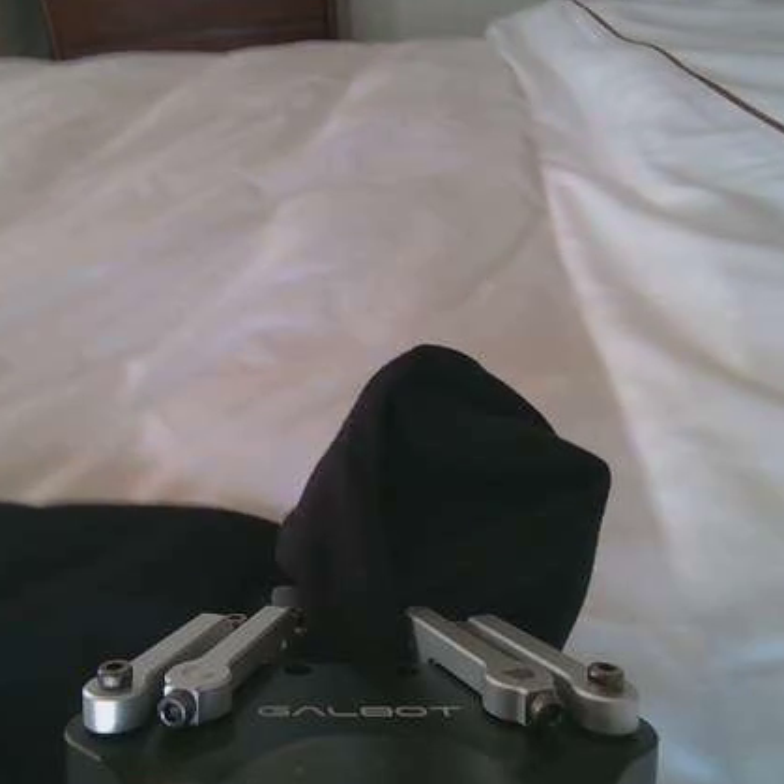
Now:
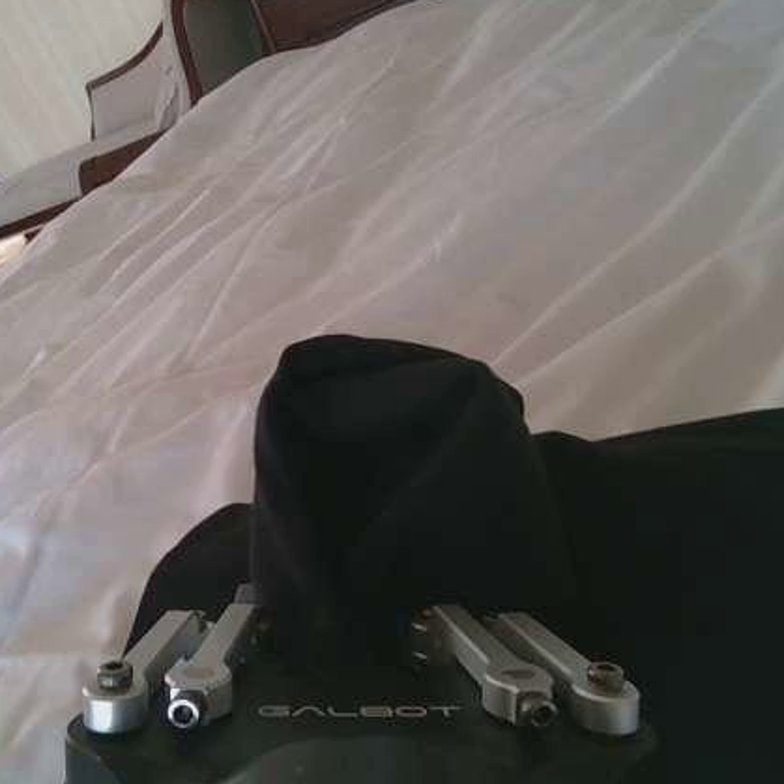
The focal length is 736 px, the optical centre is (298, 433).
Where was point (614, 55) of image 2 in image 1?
[205, 173]
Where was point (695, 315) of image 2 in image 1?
[79, 403]
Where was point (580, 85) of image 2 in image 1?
[166, 191]
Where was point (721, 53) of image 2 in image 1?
[251, 200]
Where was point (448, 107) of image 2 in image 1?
[79, 175]
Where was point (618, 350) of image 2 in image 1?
[17, 419]
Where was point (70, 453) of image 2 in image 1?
out of view
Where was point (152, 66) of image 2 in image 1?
out of view
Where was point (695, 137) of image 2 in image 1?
[187, 263]
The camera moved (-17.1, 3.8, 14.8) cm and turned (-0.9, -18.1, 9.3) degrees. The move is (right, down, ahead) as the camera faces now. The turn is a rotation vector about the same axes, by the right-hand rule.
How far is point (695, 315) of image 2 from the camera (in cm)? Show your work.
In image 1: (79, 403)
Lens distortion: small
Without the rotation = (79, 403) rotated by (0.9, 18.1, -9.3) degrees = (314, 409)
Disparity in x = 314 - 695 = -381 px
Pixels from centre = 314 - 298 = 16 px
Depth = (focal length * move right - pixels from centre * move ahead) / disparity = (736 * (-17.1) - 16 * 14.8) / (-381) = (-12585.6 - 236.8) / (-381) = -12822.4 / (-381) = 33.7 cm
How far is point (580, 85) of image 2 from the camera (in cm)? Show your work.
In image 1: (166, 191)
Lens distortion: small
Without the rotation = (166, 191) rotated by (0.9, 18.1, -9.3) degrees = (361, 187)
Disparity in x = 361 - 580 = -219 px
Pixels from centre = 361 - 298 = 63 px
Depth = (focal length * move right - pixels from centre * move ahead) / disparity = (736 * (-17.1) - 63 * 14.8) / (-219) = (-12585.6 - 932.4) / (-219) = -13518 / (-219) = 61.7 cm
